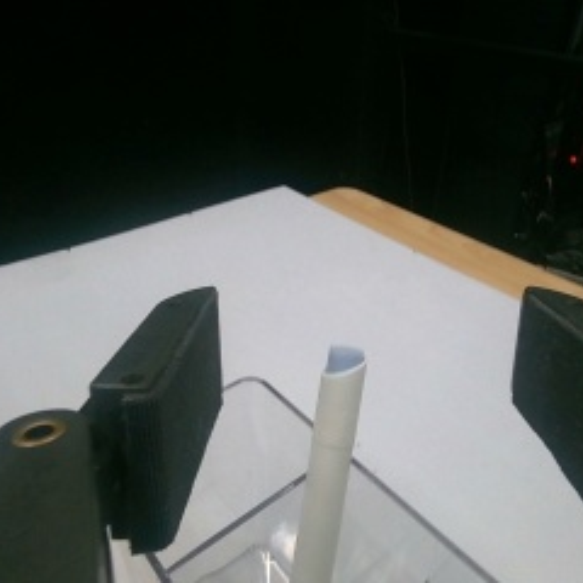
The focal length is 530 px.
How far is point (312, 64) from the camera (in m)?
1.16
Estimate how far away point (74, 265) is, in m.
0.46
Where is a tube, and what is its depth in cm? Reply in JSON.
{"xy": [329, 474], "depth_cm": 15.1}
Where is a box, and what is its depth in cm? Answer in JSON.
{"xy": [399, 508], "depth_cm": 15.3}
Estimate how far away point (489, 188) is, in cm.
166.3
